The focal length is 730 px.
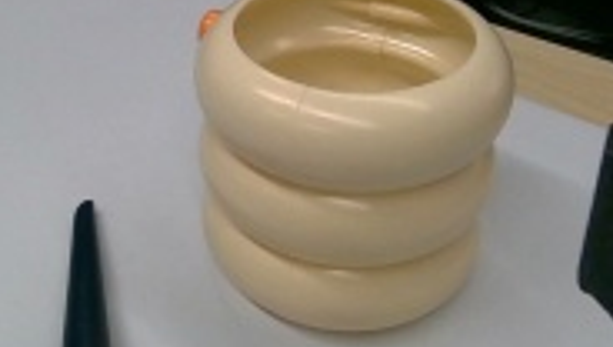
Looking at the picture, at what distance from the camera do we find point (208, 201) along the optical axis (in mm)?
274

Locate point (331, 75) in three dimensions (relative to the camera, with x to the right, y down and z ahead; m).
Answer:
(0.009, -0.040, 0.296)

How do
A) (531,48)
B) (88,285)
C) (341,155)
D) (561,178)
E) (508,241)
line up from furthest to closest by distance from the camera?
(531,48) > (561,178) > (508,241) > (88,285) > (341,155)

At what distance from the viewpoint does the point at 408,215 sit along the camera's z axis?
0.759 feet

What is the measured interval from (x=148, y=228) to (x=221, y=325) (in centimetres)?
5.7

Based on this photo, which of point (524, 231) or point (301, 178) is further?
point (524, 231)

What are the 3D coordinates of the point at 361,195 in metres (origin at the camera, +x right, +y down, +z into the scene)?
(0.015, 0.006, 0.224)

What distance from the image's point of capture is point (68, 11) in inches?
17.23

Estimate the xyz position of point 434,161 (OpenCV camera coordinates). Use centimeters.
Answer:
(3.6, -0.4, 22.1)

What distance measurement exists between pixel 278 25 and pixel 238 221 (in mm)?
77

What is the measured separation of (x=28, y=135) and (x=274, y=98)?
181mm

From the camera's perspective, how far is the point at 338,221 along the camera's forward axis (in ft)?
0.74

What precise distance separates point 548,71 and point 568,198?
0.14 meters

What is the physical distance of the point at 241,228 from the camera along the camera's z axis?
250mm

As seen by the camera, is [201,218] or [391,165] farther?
[201,218]

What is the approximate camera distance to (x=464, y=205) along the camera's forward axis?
243 millimetres

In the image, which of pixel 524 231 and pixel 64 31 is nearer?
pixel 524 231

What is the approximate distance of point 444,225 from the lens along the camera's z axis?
24.1cm

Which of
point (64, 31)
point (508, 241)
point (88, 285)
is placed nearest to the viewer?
point (88, 285)

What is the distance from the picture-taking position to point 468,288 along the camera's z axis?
286 millimetres

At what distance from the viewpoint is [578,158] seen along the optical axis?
1.131 ft

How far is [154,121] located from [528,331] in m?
0.18

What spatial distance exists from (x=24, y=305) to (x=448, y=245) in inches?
6.02
